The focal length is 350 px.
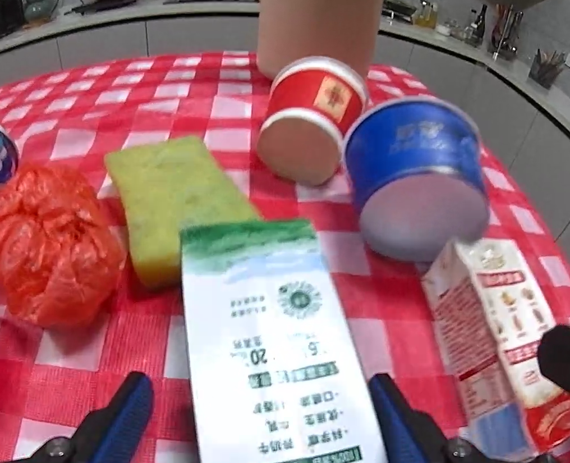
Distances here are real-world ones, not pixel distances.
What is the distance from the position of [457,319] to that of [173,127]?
0.800ft

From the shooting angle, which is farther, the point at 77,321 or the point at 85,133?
the point at 85,133

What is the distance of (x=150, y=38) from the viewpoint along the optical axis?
4.166 ft

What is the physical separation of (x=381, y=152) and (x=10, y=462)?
18.3cm

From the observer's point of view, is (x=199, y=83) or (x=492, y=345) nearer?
(x=492, y=345)

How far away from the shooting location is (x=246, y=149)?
247mm

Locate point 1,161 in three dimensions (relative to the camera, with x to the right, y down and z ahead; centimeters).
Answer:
(-18.0, -5.5, 16.4)

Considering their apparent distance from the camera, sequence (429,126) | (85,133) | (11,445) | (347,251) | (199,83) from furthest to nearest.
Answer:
(199,83)
(85,133)
(347,251)
(429,126)
(11,445)

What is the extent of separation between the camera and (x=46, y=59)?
1199mm

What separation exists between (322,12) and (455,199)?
243mm

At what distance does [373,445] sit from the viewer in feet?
0.27

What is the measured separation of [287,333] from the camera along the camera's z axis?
10.4 centimetres

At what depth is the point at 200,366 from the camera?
0.305 feet

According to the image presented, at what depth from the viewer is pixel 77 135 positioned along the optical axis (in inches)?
9.45

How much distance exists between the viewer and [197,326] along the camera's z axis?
0.10m

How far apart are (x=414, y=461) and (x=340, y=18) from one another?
13.61 inches

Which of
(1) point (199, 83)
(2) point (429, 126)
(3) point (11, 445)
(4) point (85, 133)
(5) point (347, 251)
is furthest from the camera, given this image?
(1) point (199, 83)

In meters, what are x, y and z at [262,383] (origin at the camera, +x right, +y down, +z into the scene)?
(-0.006, 0.044, 0.092)

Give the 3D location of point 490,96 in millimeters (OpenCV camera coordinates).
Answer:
(1057, -737, 1446)

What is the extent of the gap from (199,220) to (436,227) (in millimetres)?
115

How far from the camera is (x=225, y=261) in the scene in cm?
12.1

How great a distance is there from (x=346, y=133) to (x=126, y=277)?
0.458 ft

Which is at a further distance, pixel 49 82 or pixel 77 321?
pixel 49 82
